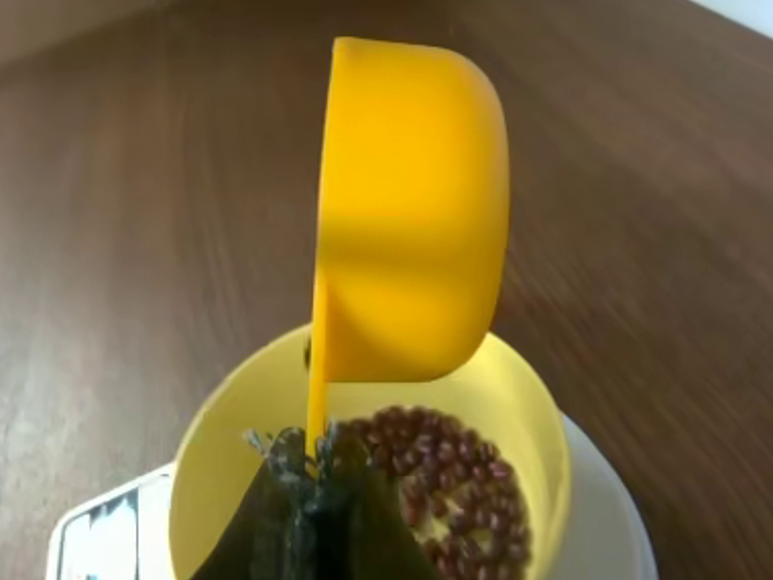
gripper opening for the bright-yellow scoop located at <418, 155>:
2.9 centimetres
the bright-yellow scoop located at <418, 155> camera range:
10.1 centimetres
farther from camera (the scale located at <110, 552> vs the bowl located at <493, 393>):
The scale
